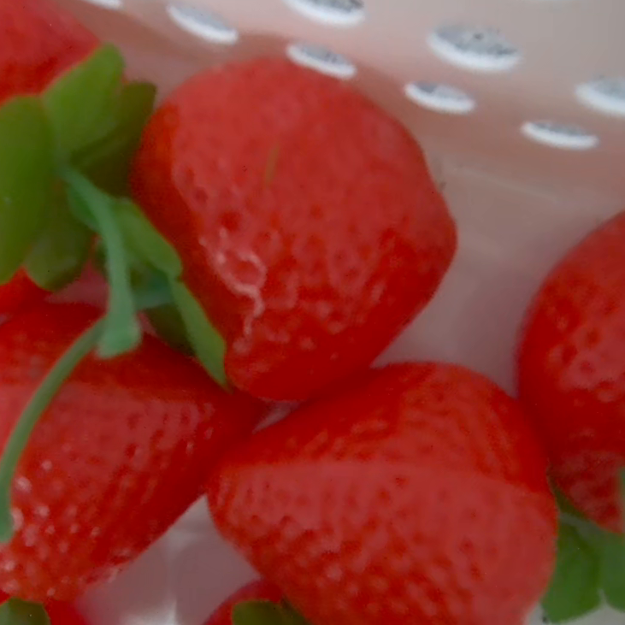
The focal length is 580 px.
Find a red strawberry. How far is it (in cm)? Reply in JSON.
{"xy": [280, 178], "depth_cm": 6.6}
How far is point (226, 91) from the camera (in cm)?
6.7
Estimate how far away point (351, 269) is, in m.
0.069
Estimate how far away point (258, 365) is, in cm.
7.1
